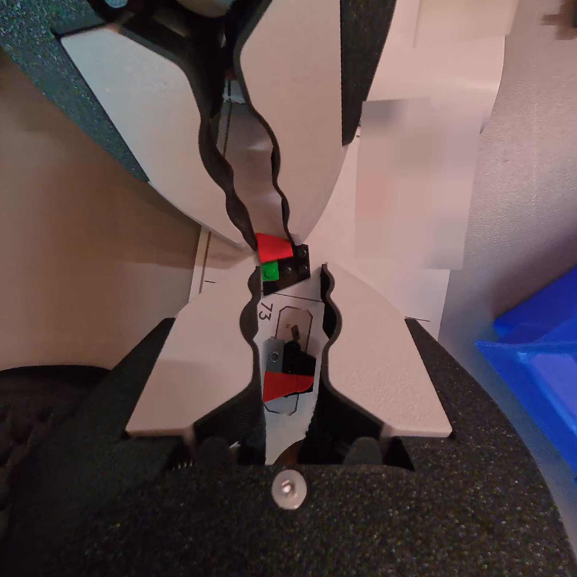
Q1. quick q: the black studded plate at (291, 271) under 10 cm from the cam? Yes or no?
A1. no

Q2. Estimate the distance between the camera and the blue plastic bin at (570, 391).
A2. 8.9 cm

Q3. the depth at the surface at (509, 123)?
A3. 13.8 cm

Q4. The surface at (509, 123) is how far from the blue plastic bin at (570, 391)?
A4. 12.3 cm

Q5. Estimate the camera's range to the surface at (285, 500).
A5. 5.2 cm

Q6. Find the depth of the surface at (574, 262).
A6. 13.4 cm

